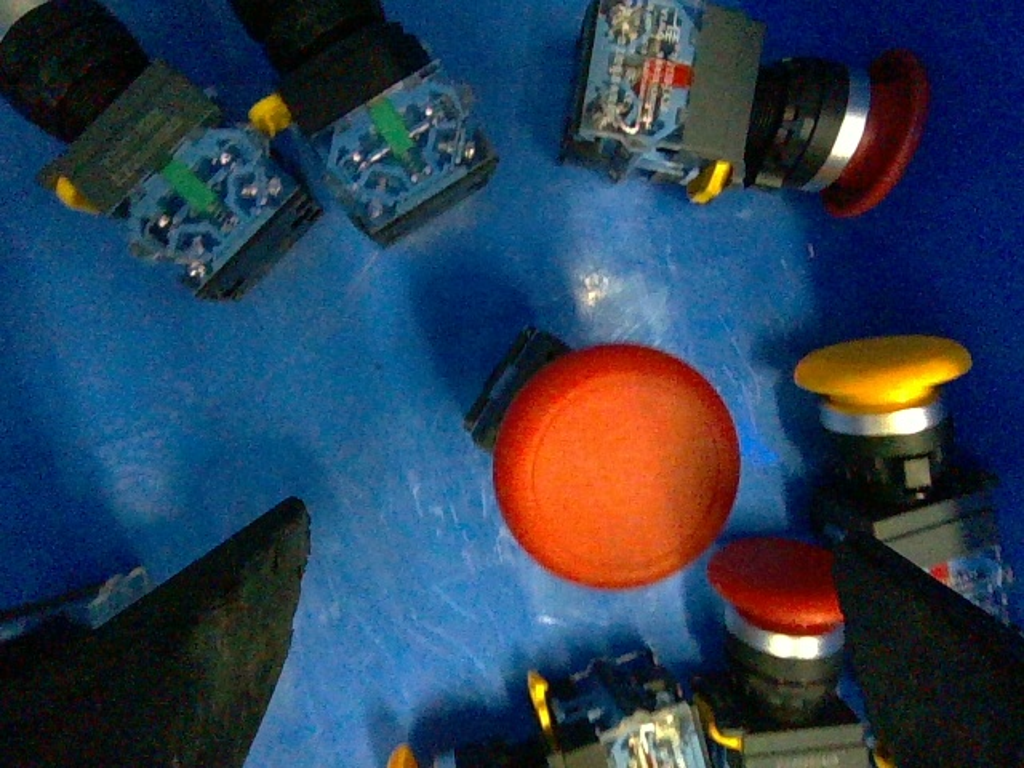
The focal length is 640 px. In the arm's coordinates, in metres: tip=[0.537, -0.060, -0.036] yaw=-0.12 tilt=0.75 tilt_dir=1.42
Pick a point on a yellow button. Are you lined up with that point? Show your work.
Yellow button: pixel (885, 373)
Where the gripper would land if lowered vertically: (567, 528)
Offset right in the picture ≈ 0.077 m
Offset up in the picture ≈ 0.036 m
Picture right, in the arm's axes = (cos(yaw), sin(yaw)) = (cos(-0.12), sin(-0.12)) = (0.993, -0.120)
Picture up, in the arm's axes = (-sin(yaw), cos(yaw)) = (0.120, 0.993)
Move = offset right × picture right + offset up × picture up = 0.077 × (0.993, -0.120) + 0.036 × (0.120, 0.993) = (0.081, 0.027) m
Target = tip + move = (0.537, -0.060) + (0.081, 0.027) = (0.618, -0.033) m
Length of the move = √(0.081² + 0.027²) = 0.085 m
Lined up (within 0.02 m)? 0.085 ≥ 0.02, so no
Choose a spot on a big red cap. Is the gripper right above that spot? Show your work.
Big red cap: pixel (616, 464)
Where the gripper would land if lowered vertically: (567, 528)
Offset right in the picture ≈ 0.005 m
Offset up in the picture ≈ 0.009 m
Picture right, in the arm's axes = (cos(yaw), sin(yaw)) = (cos(-0.12), sin(-0.12)) = (0.993, -0.120)
Picture up, in the arm's axes = (-sin(yaw), cos(yaw)) = (0.120, 0.993)
Move = offset right × picture right + offset up × picture up = 0.005 × (0.993, -0.120) + 0.009 × (0.120, 0.993) = (0.006, 0.008) m
Target = tip + move = (0.537, -0.060) + (0.006, 0.008) = (0.543, -0.052) m
Length of the move = √(0.006² + 0.008²) = 0.010 m
Lined up (within 0.02 m)? 0.010 < 0.02, so yes
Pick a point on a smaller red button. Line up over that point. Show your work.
Smaller red button: pixel (775, 583)
Where the gripper would land if lowered vertically: (567, 528)
Offset right in the picture ≈ 0.057 m
Offset up in the picture ≈ -0.011 m
Picture right, in the arm's axes = (cos(yaw), sin(yaw)) = (cos(-0.12), sin(-0.12)) = (0.993, -0.120)
Picture up, in the arm's axes = (-sin(yaw), cos(yaw)) = (0.120, 0.993)
Move = offset right × picture right + offset up × picture up = 0.057 × (0.993, -0.120) + (-0.011) × (0.120, 0.993) = (0.055, -0.018) m
Target = tip + move = (0.537, -0.060) + (0.055, -0.018) = (0.592, -0.078) m
Length of the move = √(0.055² + (-0.018)²) = 0.058 m
Lined up before the move (within 0.02 m)? 0.058 ≥ 0.02, so no
